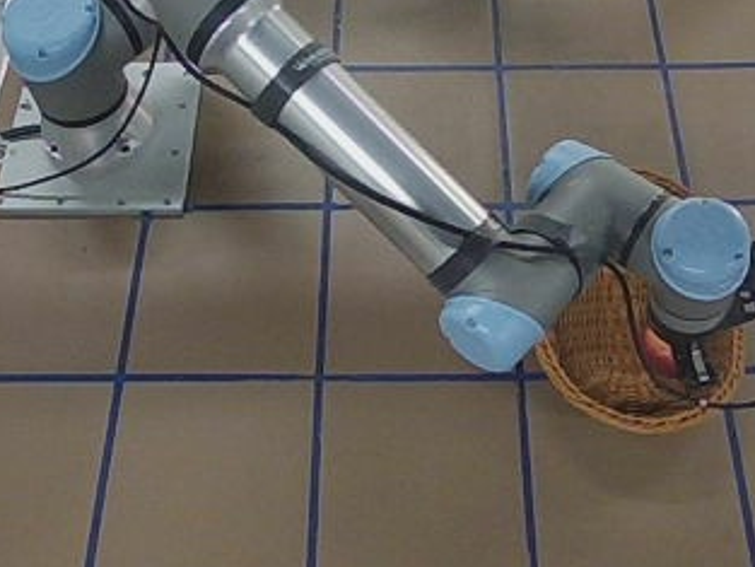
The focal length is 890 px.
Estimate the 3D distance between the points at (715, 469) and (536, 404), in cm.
21.2
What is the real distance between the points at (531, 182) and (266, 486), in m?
0.48
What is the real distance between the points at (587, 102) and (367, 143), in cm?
64.4
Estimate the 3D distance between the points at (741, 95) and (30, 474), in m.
1.06
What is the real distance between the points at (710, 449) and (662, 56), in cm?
59.2
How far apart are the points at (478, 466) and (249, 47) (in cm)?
55.3
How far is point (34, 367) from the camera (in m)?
1.07
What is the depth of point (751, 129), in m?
1.24
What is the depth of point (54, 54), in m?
1.02
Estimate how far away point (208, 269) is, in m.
1.14
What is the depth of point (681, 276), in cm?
69.8
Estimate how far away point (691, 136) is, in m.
1.24
